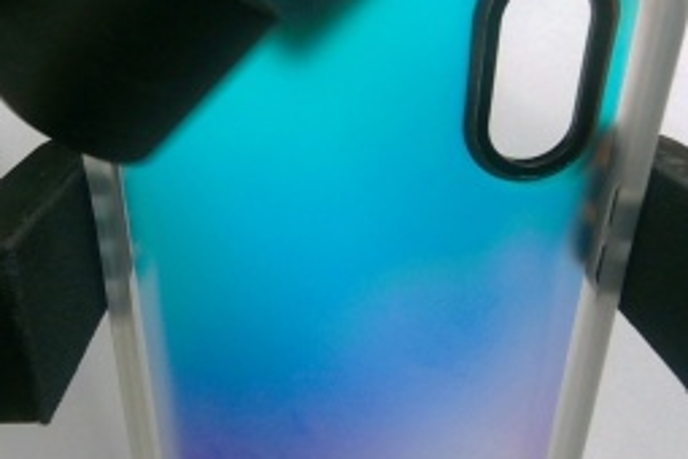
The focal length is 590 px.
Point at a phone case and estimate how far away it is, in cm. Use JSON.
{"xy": [427, 284], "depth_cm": 8.2}
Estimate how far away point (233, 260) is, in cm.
8.3
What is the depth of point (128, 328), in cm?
8.8
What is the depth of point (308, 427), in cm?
9.1
